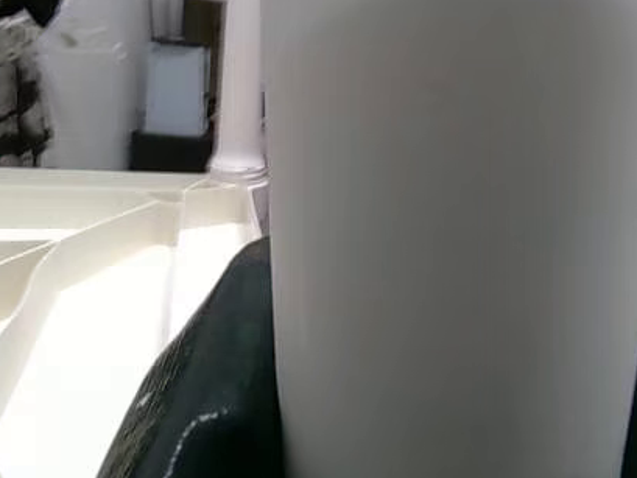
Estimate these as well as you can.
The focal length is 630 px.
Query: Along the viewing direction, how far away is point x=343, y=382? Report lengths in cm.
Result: 5.5 cm
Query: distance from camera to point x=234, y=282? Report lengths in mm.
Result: 71 mm
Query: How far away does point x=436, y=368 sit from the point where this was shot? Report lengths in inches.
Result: 2.1 in
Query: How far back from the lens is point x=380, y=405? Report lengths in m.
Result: 0.055 m
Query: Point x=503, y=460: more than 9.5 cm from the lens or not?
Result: no
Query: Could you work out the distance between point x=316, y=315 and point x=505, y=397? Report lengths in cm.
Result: 1.8 cm
